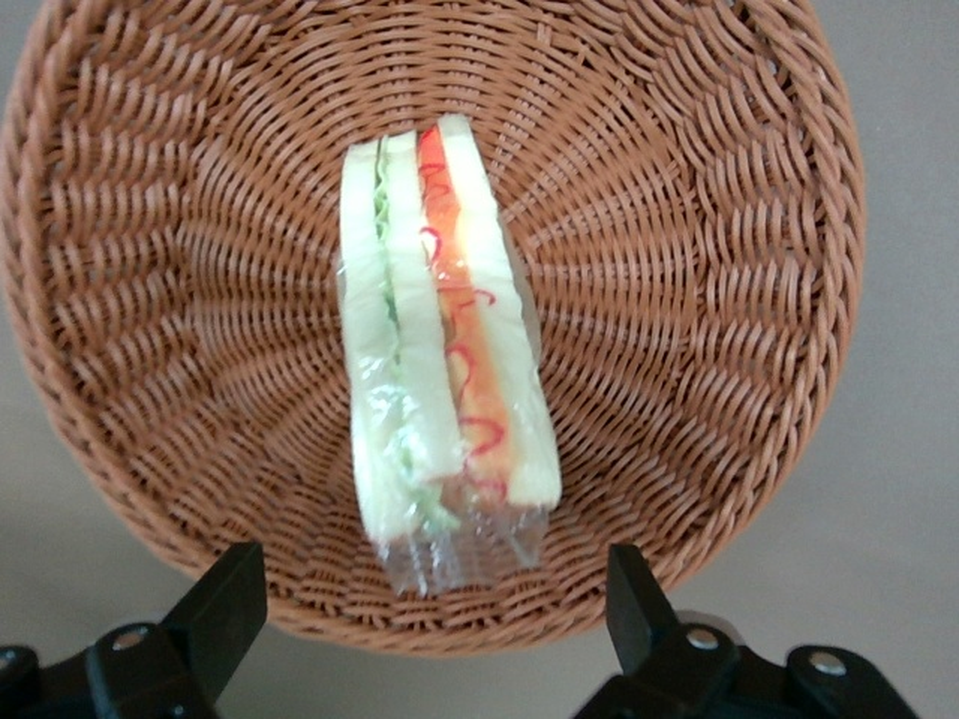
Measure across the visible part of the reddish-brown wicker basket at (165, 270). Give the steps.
Physical size: about 29.1 cm
Opposite edges: (14, 328), (853, 328)
Size in the image = 853 - 14 = 839 px
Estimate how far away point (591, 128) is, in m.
0.222
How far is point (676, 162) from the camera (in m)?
0.224
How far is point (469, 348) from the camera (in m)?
0.151
